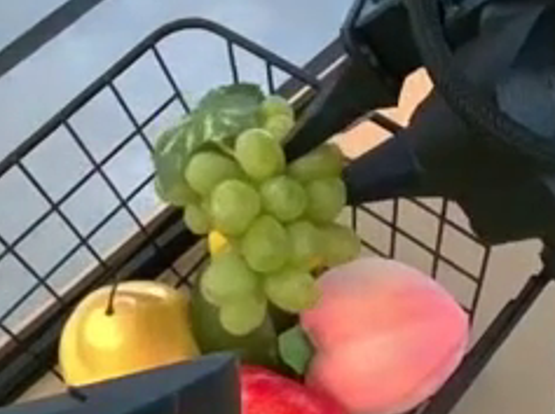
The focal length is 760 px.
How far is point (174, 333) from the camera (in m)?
0.357
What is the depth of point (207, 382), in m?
0.093
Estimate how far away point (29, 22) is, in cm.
183.5
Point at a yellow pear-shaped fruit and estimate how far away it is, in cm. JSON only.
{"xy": [127, 335], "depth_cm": 34.7}
